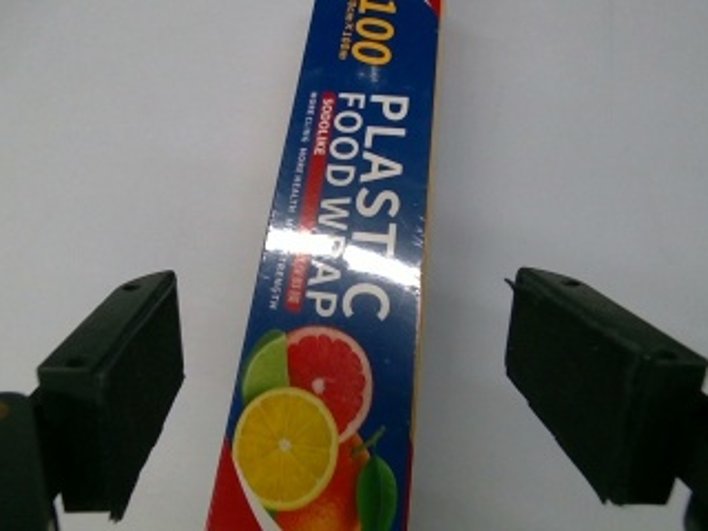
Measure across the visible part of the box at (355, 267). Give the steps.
Real span ≈ 4.9 cm
Opposite edges: (262, 261), (420, 272)
Apparent span = √((420 - 262)² + (272 - 261)²) = 158 px
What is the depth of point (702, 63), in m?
0.234
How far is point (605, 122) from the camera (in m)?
0.225
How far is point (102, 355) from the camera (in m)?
0.067
